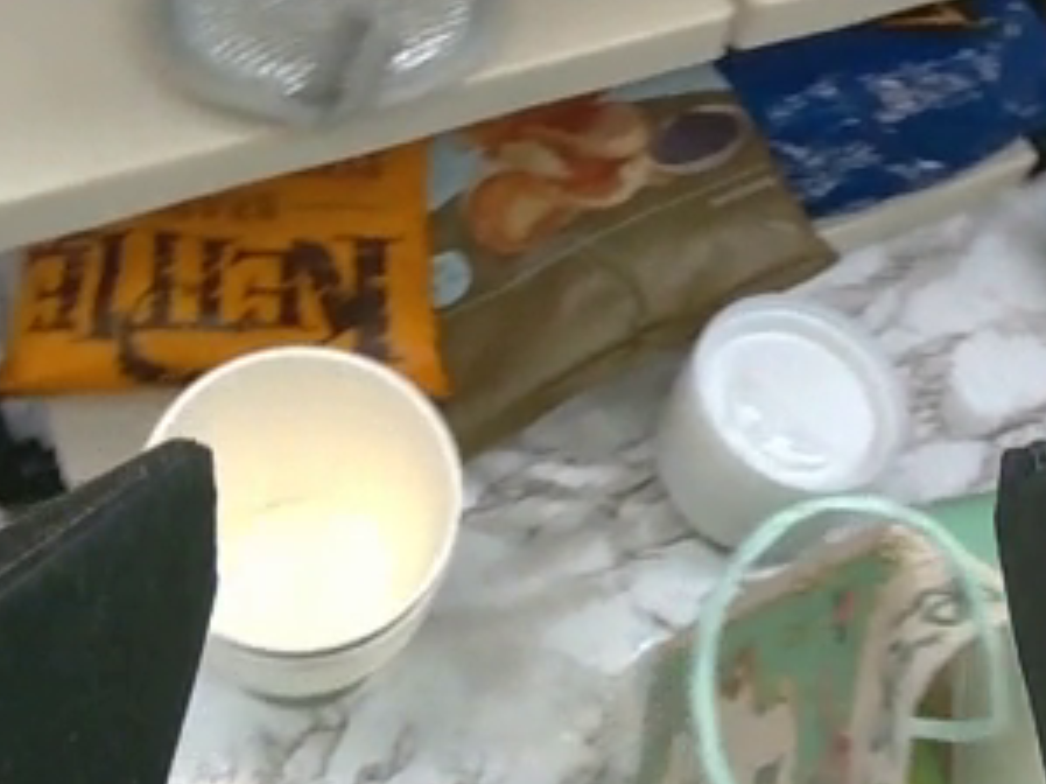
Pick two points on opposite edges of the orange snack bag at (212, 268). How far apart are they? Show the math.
Actual size ≈ 15.0 cm
Endpoints: (27, 267), (429, 271)
Apparent size = √((429 − 27)² + (271 − 267)²) = 402 px
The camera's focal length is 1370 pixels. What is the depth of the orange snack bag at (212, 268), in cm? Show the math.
Depth = focal length × actual size ÷ apparent size = 1370 × 15.0 ÷ 402 = 51.1 cm
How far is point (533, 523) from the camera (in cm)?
57.4
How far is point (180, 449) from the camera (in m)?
0.142
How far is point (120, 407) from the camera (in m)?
0.524
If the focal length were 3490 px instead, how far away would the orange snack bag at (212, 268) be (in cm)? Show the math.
Depth = focal length × actual size ÷ apparent size = 3490 × 15.0 ÷ 402 = 130.2 cm
